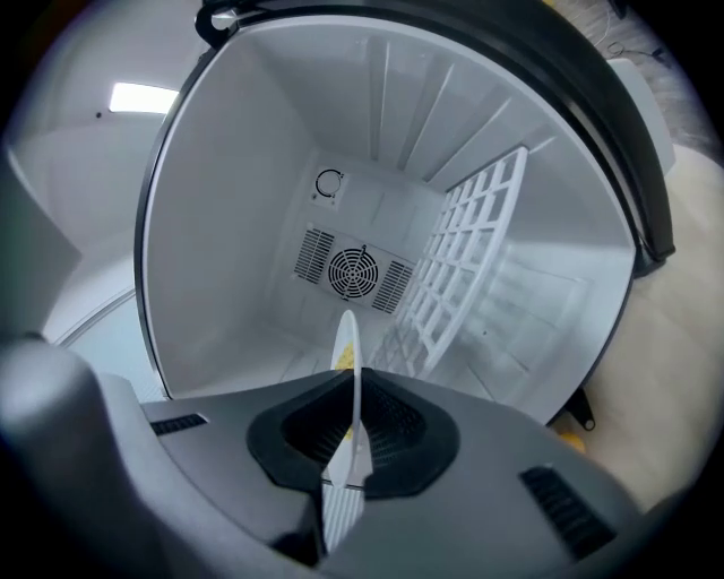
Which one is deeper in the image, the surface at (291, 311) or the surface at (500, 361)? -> That would be the surface at (291, 311).
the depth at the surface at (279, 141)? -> Close to 15.1 centimeters.
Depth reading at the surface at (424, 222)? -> The camera is 25.5 centimeters from the surface at (424, 222).
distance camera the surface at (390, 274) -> That's 27.9 centimeters.
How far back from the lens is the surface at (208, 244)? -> Close to 13.8 centimeters.
